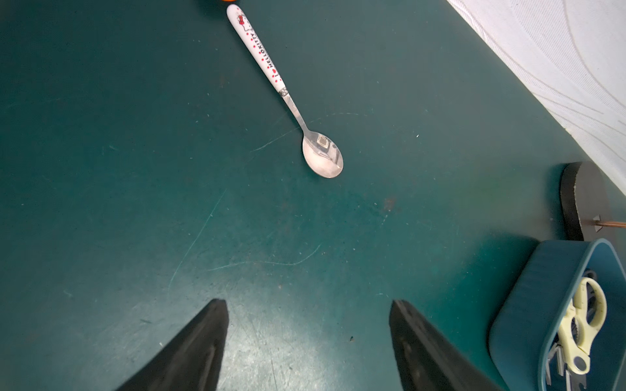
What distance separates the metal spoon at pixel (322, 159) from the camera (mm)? 217
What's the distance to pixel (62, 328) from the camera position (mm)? 157
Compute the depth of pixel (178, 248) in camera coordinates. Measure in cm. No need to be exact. 18
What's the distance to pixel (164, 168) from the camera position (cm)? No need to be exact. 18
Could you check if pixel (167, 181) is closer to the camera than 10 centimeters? no
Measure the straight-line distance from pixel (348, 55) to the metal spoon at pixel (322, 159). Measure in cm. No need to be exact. 13
